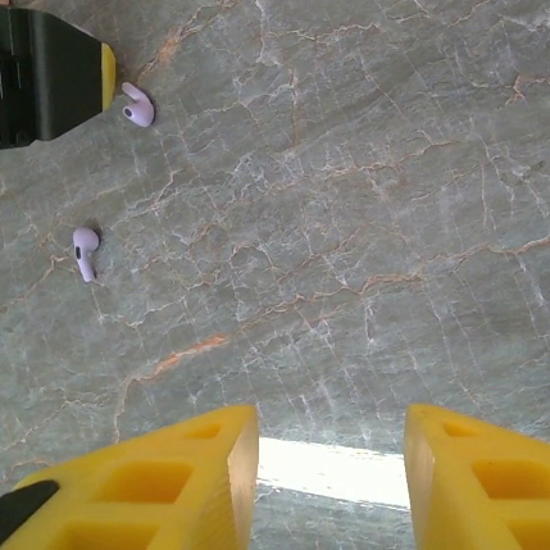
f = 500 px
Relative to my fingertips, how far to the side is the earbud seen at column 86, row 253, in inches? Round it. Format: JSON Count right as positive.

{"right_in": -6}

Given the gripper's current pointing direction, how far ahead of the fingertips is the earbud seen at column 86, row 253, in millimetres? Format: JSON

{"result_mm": 195}

